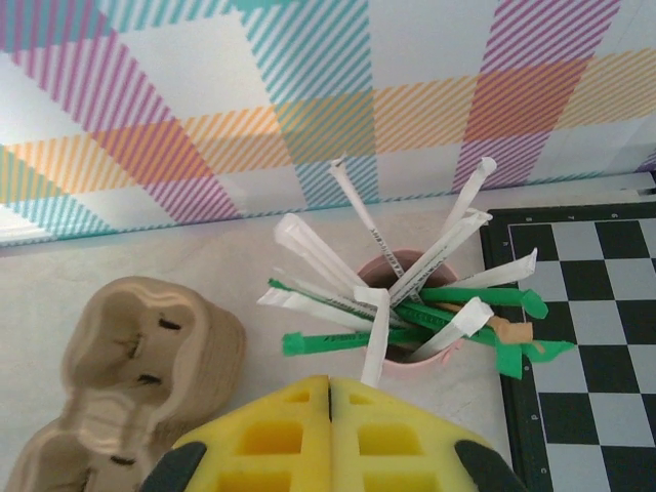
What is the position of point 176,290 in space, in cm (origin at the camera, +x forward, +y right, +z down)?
(31.6, -11.5, 3.4)

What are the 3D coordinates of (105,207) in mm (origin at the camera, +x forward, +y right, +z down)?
(483, -263, -48)

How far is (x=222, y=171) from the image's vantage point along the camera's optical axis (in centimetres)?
43.0

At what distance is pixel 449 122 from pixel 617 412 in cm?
28.6

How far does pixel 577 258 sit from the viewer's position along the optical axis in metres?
0.38

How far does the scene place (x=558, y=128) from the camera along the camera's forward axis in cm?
39.6

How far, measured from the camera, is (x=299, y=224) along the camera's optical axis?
264 millimetres

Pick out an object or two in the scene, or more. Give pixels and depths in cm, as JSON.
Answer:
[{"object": "checkerboard", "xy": [584, 309], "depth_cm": 36.2}, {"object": "pink cup", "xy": [380, 272], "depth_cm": 35.5}]

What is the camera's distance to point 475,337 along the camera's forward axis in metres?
0.26

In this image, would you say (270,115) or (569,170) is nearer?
(270,115)

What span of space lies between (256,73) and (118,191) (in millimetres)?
237

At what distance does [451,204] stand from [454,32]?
223 mm

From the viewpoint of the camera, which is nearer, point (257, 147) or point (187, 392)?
point (187, 392)

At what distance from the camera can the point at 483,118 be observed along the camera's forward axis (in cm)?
37.6

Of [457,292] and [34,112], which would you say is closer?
[457,292]

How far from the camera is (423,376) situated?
1.309 feet

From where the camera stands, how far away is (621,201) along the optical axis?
0.45 m

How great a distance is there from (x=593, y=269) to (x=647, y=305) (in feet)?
0.17
